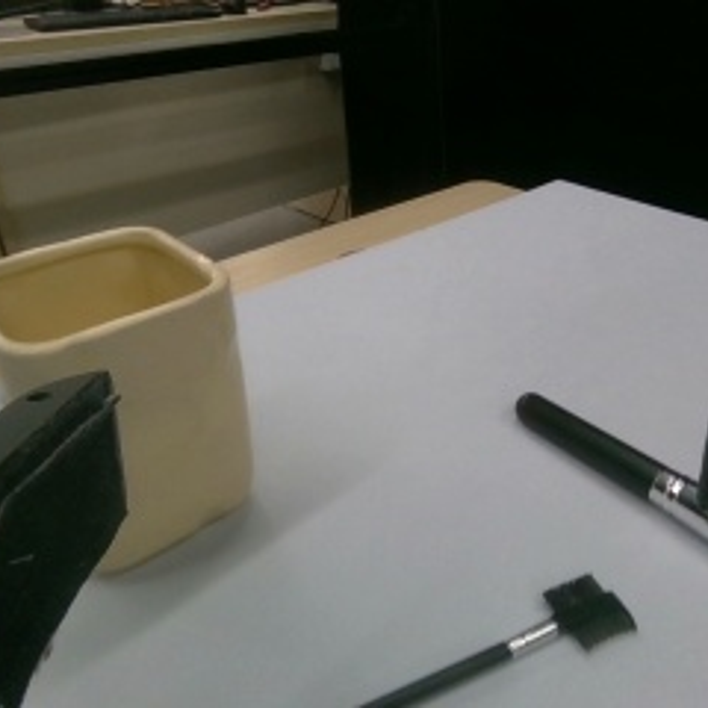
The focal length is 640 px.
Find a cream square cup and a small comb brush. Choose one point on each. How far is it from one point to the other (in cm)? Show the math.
Cream square cup: pixel (107, 302), depth ≈ 27.6 cm
Small comb brush: pixel (594, 618), depth ≈ 22.9 cm
Gap in the image plane ≈ 22.5 cm
Depth gap = 27.6 - 22.9 = 4.7 cm
Straight-line distance = √(gap in the image plane² + depth gap²) = √(22.5² + 4.7²) = 23.0 cm
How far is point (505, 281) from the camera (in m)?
0.466
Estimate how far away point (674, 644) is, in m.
0.224
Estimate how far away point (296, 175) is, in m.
1.839
